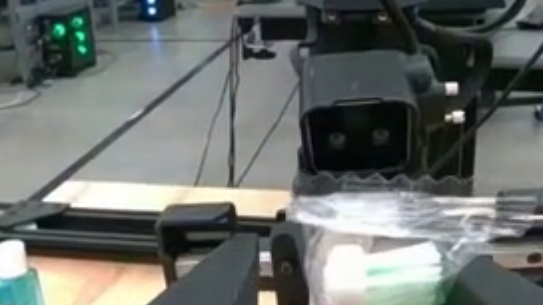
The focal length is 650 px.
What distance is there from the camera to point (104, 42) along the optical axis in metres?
6.135

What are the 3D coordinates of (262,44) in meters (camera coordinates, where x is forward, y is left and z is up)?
(1.308, 0.018, 0.219)

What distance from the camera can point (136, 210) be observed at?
0.696 m

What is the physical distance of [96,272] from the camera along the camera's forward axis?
2.001 ft

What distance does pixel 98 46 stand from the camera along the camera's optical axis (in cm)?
605.8

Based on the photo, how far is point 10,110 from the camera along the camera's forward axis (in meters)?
4.306

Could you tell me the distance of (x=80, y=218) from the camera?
679mm

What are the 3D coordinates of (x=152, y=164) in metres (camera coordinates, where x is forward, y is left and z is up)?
(3.309, 0.606, -0.060)

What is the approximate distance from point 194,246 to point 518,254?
0.138 meters

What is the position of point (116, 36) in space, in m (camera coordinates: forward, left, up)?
(6.310, 1.512, 1.134)

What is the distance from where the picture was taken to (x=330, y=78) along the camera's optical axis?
0.289 metres

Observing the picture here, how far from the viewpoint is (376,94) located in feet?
0.875

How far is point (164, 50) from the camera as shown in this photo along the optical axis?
577.6 centimetres

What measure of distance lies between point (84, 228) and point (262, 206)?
0.189 meters

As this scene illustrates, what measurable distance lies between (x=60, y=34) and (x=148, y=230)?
4825mm
